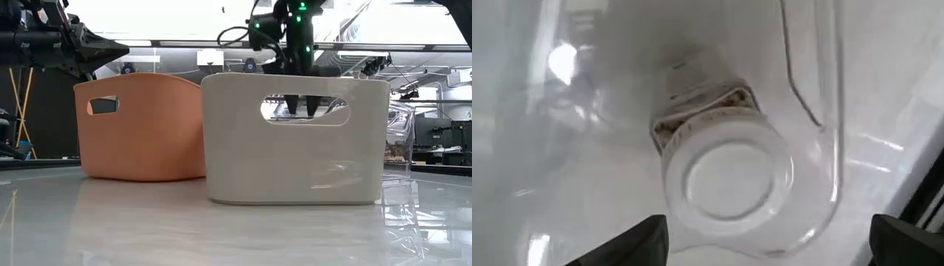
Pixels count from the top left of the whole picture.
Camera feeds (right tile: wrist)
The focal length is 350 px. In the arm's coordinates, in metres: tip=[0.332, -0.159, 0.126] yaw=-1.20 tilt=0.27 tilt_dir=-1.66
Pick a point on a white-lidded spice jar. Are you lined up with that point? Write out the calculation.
White-lidded spice jar: at (725, 174)
Spot straight below the gripper: (771, 216)
Error right in the image ≈ -0.015 m
Error up in the image ≈ 0.017 m
Image right, in the arm's axes = (cos(yaw), sin(yaw)) = (cos(-1.20), sin(-1.20)) = (0.362, -0.932)
Image up, in the arm's axes = (-sin(yaw), cos(yaw)) = (0.932, 0.362)
Move = error right × image right + error up × image up = -0.015 × (0.362, -0.932) + 0.017 × (0.932, 0.362) = (0.010, 0.020) m
New position = tip + move = (0.332, -0.159) + (0.010, 0.020) = (0.342, -0.139) m
Distance to move = √(0.010² + 0.020²) = 0.022 m
Lined up (within 0.02 m)? 0.022 ≥ 0.02, so no
